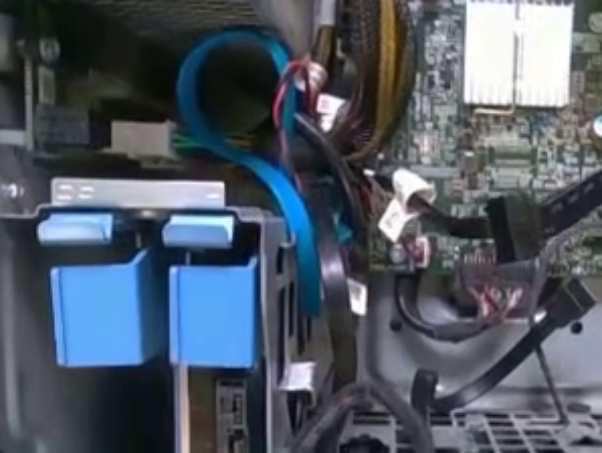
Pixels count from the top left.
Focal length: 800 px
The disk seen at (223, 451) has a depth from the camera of 21.7 cm.
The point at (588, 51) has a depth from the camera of 32.8 cm.
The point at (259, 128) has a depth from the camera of 29.1 cm.
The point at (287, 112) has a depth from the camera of 25.6 cm.
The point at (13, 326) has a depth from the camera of 22.5 cm.
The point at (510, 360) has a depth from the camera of 32.2 cm.
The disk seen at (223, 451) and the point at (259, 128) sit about 12.1 cm from each other.
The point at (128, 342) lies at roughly 21.3 cm from the camera.
